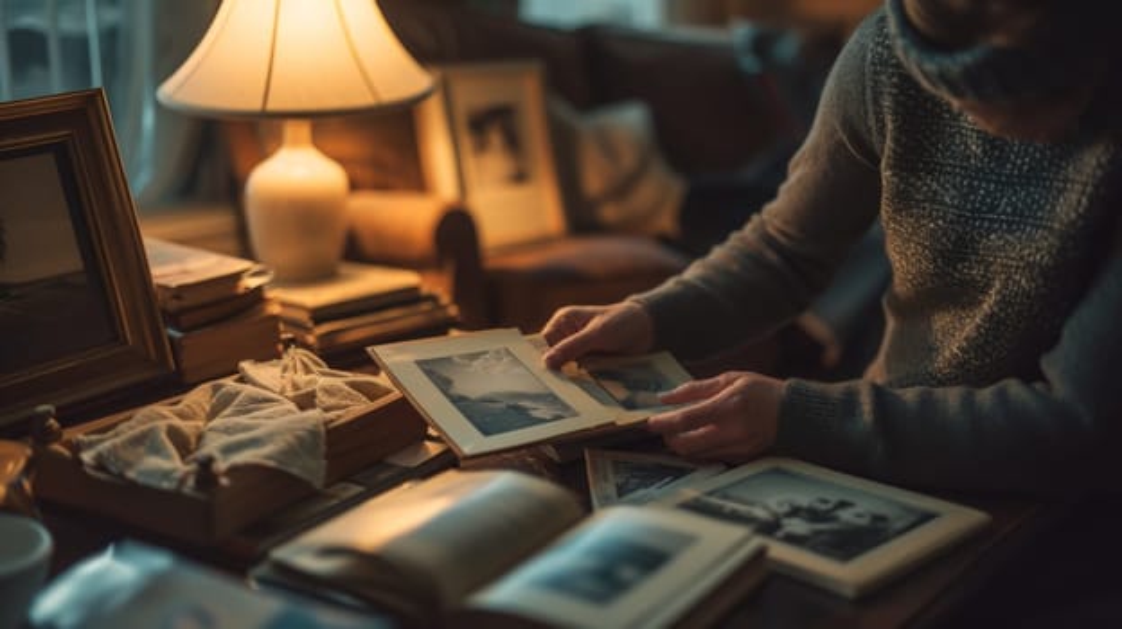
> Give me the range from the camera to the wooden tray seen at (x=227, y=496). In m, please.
Approximately 1.490 metres.
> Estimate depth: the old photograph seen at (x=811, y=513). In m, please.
That's 1.517 metres.
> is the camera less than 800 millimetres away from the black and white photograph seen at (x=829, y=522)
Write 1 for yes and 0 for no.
0
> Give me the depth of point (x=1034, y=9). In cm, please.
It's roughly 140.6 centimetres from the lens.
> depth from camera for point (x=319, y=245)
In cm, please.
Maybe 224.2 centimetres.
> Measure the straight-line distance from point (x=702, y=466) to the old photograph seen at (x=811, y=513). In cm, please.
Around 13.0 centimetres, point to point.
